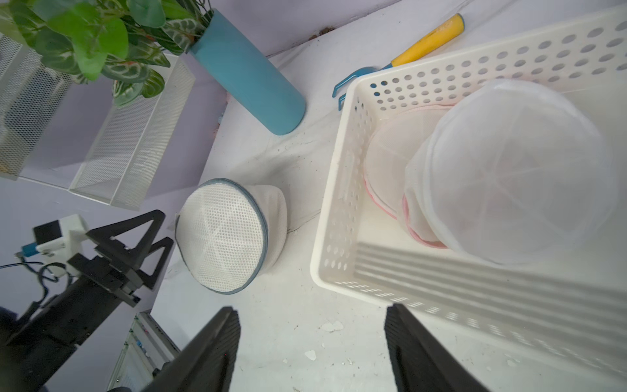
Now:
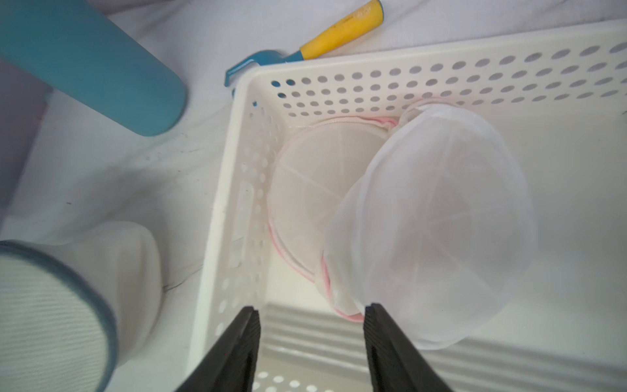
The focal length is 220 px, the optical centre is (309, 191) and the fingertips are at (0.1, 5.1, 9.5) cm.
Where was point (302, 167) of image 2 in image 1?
[390, 144]
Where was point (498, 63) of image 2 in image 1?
[561, 43]
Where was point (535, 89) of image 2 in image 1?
[614, 59]
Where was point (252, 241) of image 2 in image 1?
[351, 192]
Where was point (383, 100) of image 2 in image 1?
[459, 88]
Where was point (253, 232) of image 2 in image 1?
[352, 186]
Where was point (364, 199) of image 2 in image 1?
[431, 154]
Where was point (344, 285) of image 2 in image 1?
[419, 214]
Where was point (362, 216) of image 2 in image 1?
[429, 167]
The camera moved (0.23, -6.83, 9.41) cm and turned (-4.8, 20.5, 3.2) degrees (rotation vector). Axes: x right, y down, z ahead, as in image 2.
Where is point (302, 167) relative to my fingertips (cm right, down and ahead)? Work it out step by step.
Match in image 1: (390, 144)
Lens distortion: small
With the camera's turn undone = (390, 144) rotated by (4.8, -20.5, -3.2) degrees = (306, 125)
Parallax in y = 125 - 167 = -42 px
Pixels from centre = 125 - 191 = -66 px
Depth = (focal length * move down - pixels from centre * move ahead) / parallax = (220 * (-6.83) - (-66) * 9.41) / (-42) = (-1502.6 - (-621.06)) / (-42) = -881.54 / (-42) = 21.0 cm
Right of the camera = (x - centre x) * depth / focal length = (302 - 309) * 21.0 / 220 = -0.7 cm
Down from the camera = (y - centre y) * depth / focal length = (167 - 191) * 21.0 / 220 = -2.3 cm
Offset = (right, down, depth) - fingertips = (-0.7, -2.3, 21.0) - (0.1, 5.1, 9.5) = (-0.8, -7.4, 11.5) cm
Between the fingers? no
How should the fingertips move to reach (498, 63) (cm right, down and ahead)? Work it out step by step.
Match in image 1: (561, 43)
Lens distortion: small
With the camera's turn undone = (561, 43) rotated by (4.8, -20.5, -3.2) degrees = (429, 49)
Parallax in x = 429 - 498 = -69 px
Pixels from centre = 429 - 309 = 120 px
Depth = (focal length * move right - pixels from centre * move ahead) / parallax = (220 * 0.23 - 120 * 9.41) / (-69) = (50.6 - 1129.2) / (-69) = -1078.6 / (-69) = 15.6 cm
Right of the camera: about 13.4 cm
Down from the camera: about -8.4 cm
Offset = (right, down, depth) - fingertips = (13.4, -8.4, 15.6) - (0.1, 5.1, 9.5) = (13.3, -13.5, 6.1) cm
Between the fingers? no
